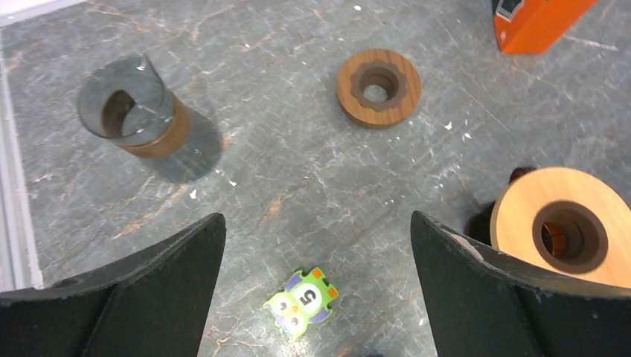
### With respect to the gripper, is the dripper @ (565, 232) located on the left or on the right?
right

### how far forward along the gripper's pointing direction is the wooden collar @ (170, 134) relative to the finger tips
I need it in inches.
about 5.3 in

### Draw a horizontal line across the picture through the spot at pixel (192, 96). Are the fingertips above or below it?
below

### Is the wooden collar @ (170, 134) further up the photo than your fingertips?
yes

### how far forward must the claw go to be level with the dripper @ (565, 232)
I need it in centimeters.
about 6.4 cm

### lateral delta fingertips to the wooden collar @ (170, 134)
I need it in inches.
left 5.2 in

